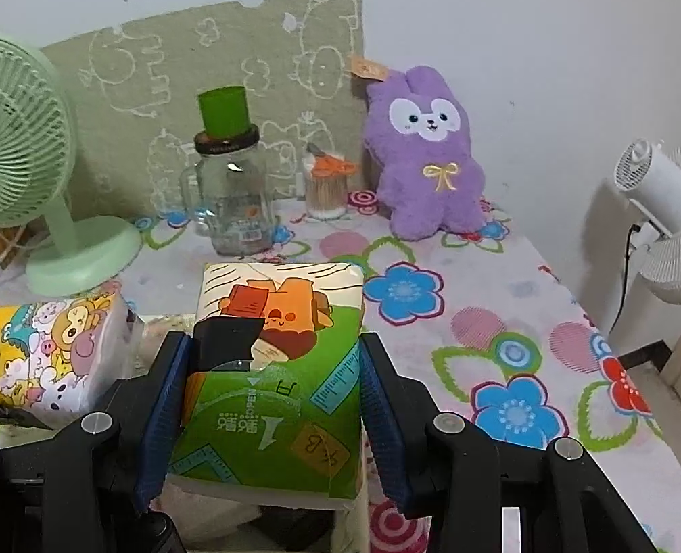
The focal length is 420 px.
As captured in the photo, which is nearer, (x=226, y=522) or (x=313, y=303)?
(x=313, y=303)

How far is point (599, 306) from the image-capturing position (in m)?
0.874

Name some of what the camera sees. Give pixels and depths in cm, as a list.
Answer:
- green tissue pack (275, 368): 10.4 cm

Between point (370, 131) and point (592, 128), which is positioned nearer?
point (370, 131)

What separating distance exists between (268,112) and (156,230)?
225 mm

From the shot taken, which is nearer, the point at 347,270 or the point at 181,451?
the point at 181,451

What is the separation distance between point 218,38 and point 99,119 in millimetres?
204

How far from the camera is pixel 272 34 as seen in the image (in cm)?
45.9

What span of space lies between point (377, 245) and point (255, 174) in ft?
0.527

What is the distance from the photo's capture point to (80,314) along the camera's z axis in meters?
0.125

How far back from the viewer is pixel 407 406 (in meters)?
0.089

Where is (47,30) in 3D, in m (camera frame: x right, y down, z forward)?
(-0.383, -0.328, 0.382)

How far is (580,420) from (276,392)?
0.285m

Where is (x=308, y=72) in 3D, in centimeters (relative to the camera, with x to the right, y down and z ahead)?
(-3.5, -26.4, 49.6)

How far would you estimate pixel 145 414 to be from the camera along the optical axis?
0.077 meters

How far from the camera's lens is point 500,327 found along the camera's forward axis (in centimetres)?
36.4

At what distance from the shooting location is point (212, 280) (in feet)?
0.406

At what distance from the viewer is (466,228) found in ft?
1.592
